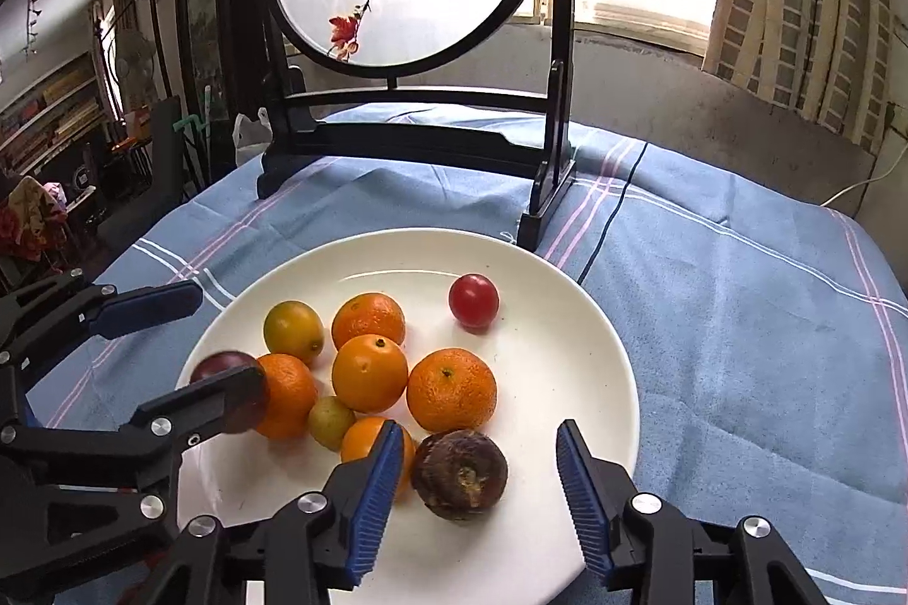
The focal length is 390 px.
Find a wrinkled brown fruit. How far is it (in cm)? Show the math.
Location: (459, 469)
Edge pixels: (411, 475), (507, 475)
Size in pixels = 507 - 411 = 96 px
True size ≈ 4.2 cm
Distance from the camera = focal length * true size / size in pixels = 390 * 4.2 / 96 = 17.1 cm
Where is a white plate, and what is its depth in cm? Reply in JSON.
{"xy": [445, 586], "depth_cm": 13.8}
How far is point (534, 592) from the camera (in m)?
0.12
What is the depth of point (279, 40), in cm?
31.7
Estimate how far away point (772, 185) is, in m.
0.72
